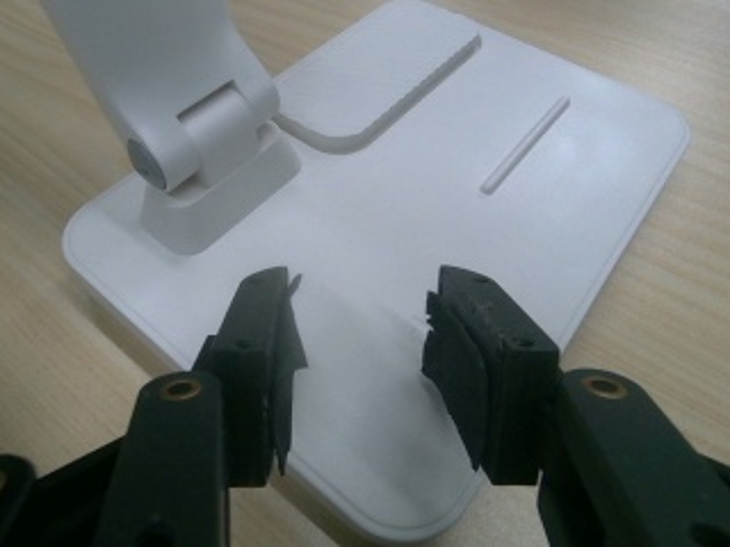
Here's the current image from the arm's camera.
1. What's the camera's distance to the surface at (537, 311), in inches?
Around 4.9 inches.
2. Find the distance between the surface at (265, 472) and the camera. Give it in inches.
Around 2.7 inches.
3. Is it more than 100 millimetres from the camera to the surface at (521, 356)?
No.
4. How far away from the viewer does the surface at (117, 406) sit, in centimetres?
Around 11.7 centimetres.
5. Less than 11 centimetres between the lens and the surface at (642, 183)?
No.
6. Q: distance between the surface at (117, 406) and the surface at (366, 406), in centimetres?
Around 6.2 centimetres.
